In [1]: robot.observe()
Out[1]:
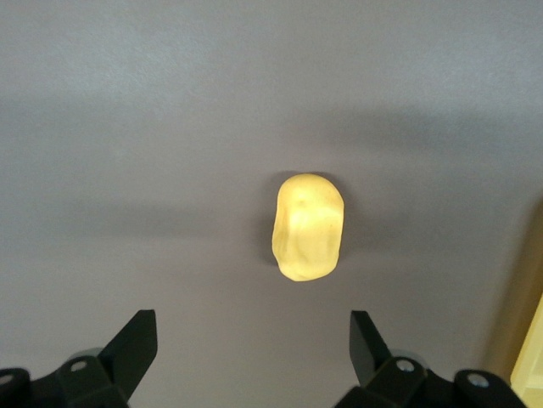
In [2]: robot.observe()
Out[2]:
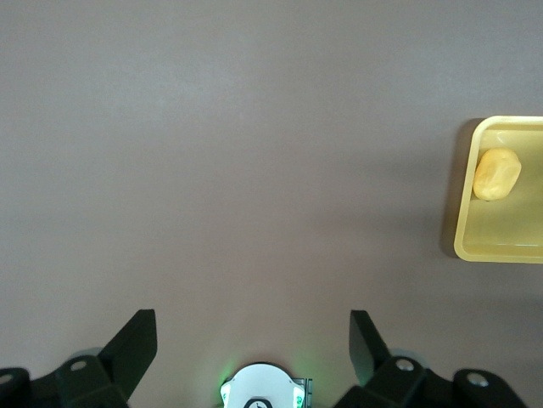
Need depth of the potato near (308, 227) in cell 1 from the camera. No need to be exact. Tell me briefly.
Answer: The camera is 25 centimeters from the potato near (308, 227) in cell 1.
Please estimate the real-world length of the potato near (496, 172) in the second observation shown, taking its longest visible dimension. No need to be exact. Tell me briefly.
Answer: It measures roughly 9 centimeters.
